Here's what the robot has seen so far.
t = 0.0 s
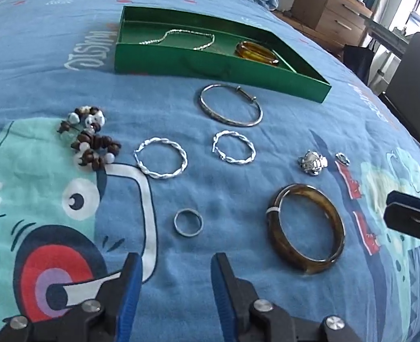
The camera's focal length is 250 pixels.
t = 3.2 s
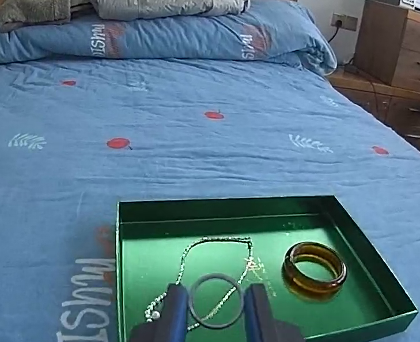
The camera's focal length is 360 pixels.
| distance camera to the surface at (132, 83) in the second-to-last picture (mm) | 240 |
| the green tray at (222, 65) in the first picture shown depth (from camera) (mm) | 272 |
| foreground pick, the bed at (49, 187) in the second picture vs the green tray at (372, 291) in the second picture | green tray |
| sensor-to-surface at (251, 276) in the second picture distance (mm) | 379 |
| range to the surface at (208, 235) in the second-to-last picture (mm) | 163 |
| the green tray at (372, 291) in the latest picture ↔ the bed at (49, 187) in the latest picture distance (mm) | 465 |
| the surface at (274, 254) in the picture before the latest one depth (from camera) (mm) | 167 |
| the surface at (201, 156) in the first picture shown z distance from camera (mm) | 203 |
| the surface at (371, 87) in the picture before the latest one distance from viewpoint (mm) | 1671 |
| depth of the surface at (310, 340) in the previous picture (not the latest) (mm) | 63 |
